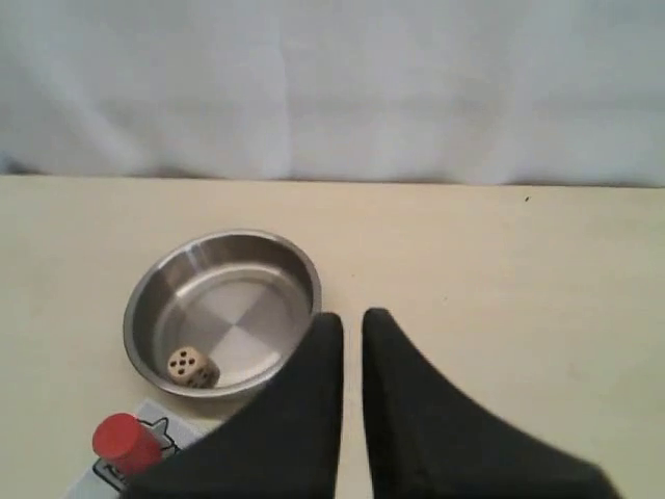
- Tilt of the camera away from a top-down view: 40 deg
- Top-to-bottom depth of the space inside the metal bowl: 44 mm
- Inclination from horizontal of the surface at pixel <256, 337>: 1 deg
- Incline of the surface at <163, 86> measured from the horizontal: 86 deg
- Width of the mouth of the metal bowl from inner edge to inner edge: 164 mm
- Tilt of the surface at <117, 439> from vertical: 86 deg
